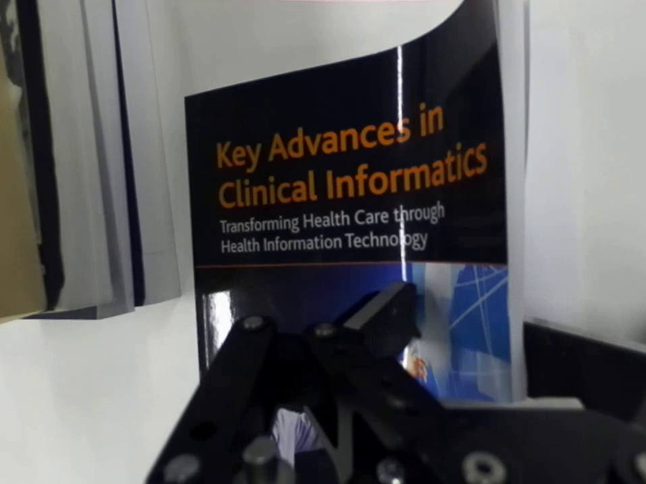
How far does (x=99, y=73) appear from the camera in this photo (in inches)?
8.10

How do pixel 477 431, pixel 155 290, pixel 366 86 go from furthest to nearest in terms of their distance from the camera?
pixel 155 290 → pixel 366 86 → pixel 477 431

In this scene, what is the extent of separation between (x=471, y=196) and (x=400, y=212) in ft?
0.084

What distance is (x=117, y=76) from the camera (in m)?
0.215

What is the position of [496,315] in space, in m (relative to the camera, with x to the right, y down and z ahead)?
(0.055, 0.023, 0.142)

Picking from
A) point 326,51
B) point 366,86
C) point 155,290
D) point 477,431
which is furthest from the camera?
point 155,290

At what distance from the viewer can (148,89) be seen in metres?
0.230

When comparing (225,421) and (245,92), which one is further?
(245,92)

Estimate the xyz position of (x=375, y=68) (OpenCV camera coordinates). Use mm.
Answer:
(19, -61, 162)

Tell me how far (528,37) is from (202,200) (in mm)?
141

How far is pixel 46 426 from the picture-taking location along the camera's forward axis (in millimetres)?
284

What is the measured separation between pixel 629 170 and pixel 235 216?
14.4 cm

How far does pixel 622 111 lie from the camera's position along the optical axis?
136mm

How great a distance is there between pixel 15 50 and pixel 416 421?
20.7 centimetres

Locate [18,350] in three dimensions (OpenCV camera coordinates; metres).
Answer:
(-0.185, 0.066, 0.295)

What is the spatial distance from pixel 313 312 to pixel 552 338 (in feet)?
0.280

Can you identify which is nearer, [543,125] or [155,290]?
[543,125]

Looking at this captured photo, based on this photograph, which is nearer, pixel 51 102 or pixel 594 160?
pixel 594 160

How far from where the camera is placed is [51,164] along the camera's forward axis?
0.184 m

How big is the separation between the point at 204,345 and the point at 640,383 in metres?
0.165

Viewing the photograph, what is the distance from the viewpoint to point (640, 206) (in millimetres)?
134

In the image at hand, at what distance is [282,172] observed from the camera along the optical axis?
182 millimetres

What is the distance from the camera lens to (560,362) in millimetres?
131
